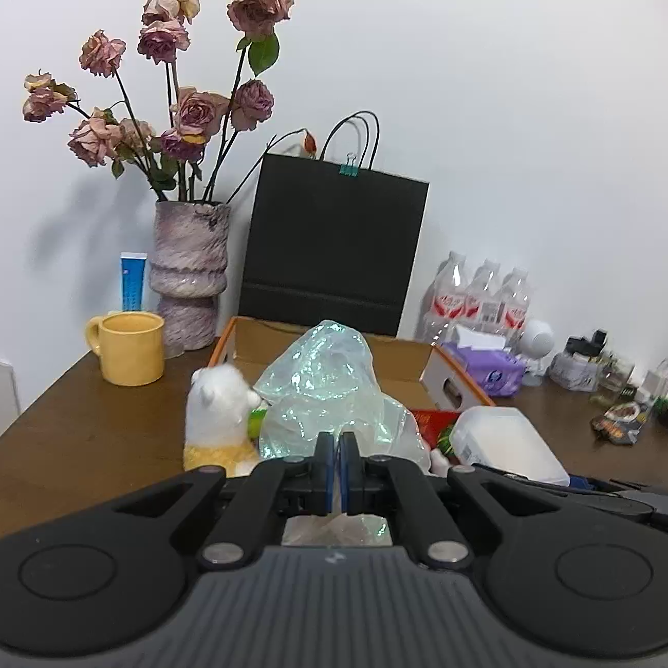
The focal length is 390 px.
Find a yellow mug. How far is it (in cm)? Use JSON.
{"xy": [131, 347], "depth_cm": 44.5}
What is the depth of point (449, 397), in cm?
54.4
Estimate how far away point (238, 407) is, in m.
0.283
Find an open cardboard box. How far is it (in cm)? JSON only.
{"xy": [401, 370], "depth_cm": 63.5}
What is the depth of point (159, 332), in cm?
47.7
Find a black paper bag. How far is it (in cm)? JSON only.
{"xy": [335, 252], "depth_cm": 56.6}
